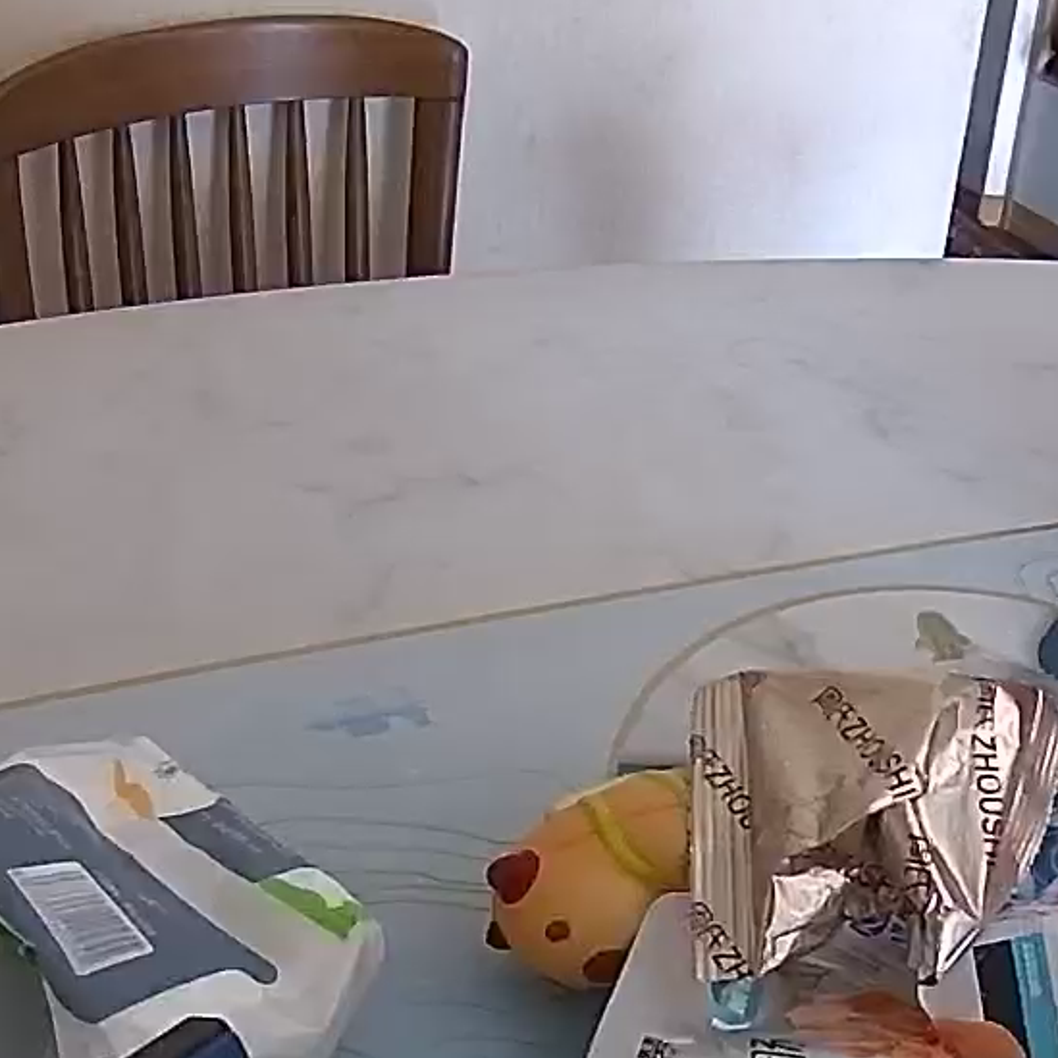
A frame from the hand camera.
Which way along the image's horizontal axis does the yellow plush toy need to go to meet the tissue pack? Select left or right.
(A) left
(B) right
(A) left
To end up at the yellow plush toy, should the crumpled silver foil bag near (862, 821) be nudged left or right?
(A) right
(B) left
(B) left
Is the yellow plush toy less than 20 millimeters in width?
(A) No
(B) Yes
(A) No
